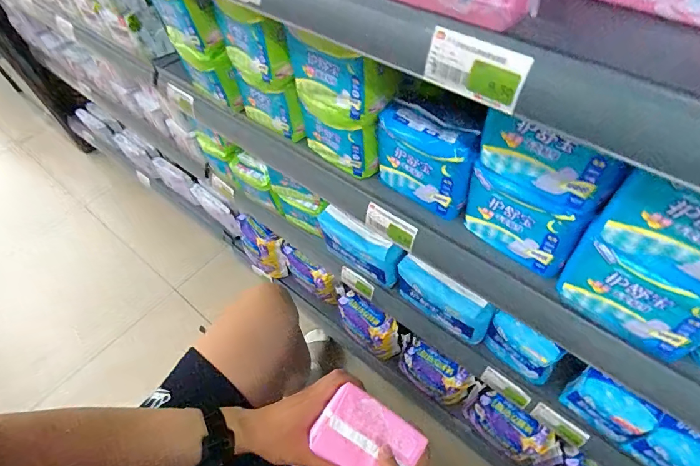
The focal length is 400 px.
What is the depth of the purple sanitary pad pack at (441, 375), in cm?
83.0
